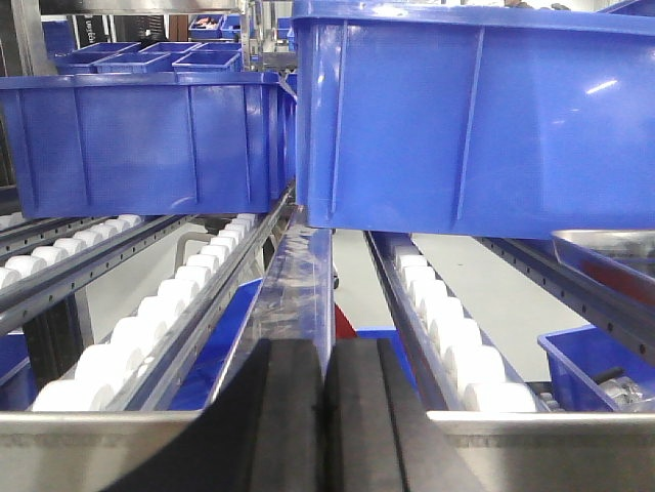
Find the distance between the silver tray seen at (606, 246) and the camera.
398 mm.
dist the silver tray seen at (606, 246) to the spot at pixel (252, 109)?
391 mm.
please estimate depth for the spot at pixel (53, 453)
144 mm.
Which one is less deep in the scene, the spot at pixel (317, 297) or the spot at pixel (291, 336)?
The spot at pixel (291, 336).
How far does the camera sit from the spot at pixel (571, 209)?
410 mm.
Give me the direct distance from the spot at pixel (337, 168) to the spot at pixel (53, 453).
290 mm.
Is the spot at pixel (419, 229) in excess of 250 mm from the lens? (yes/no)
Yes.
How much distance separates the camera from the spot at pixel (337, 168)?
397 mm.
